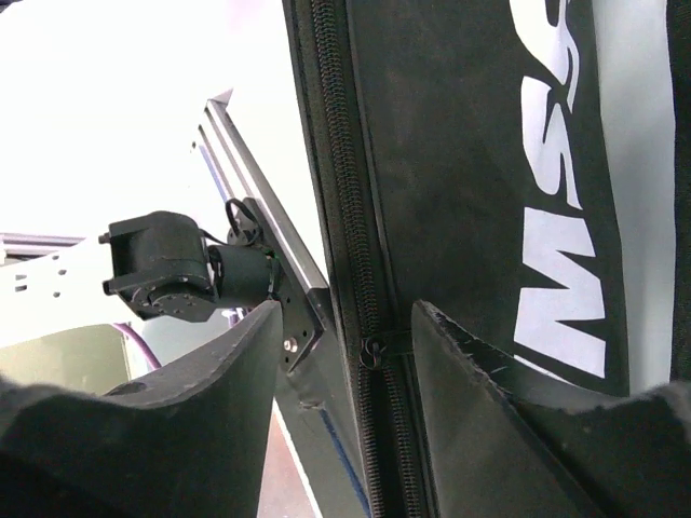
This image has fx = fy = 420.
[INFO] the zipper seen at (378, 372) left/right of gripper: Right
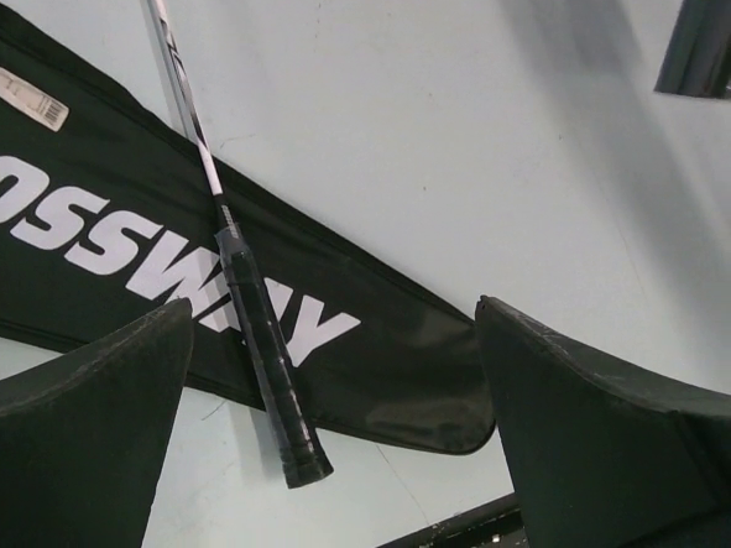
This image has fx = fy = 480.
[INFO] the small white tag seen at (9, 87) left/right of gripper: Left
